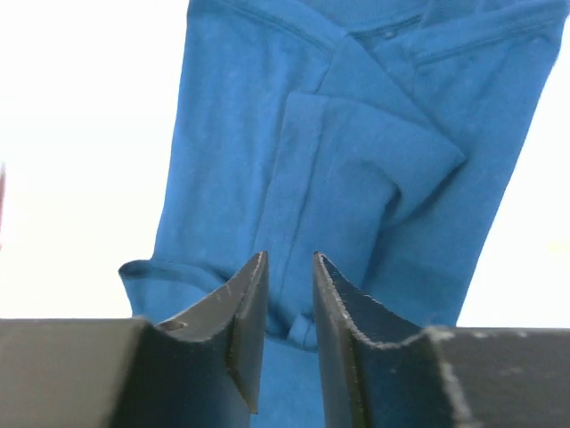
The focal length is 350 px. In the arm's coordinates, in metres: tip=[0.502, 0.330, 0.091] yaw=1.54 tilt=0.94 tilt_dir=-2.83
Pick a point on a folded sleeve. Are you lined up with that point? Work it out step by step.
Folded sleeve: pixel (355, 169)
Where the gripper would land if it went straight down: (337, 248)
Offset right in the picture ≈ 0.013 m
Offset up in the picture ≈ 0.045 m
Picture right, in the arm's axes = (cos(yaw), sin(yaw)) = (cos(1.54), sin(1.54)) = (0.031, 1.000)
Picture up, in the arm's axes = (-sin(yaw), cos(yaw)) = (-1.000, 0.031)
Move = offset right × picture right + offset up × picture up = 0.013 × (0.031, 1.000) + 0.045 × (-1.000, 0.031) = (-0.045, 0.014) m
New position = tip + move = (0.502, 0.330) + (-0.045, 0.014) = (0.457, 0.344) m
Distance to move = √((-0.045)² + 0.014²) = 0.047 m
Lined up (within 0.02 m)? 0.047 ≥ 0.02, so no
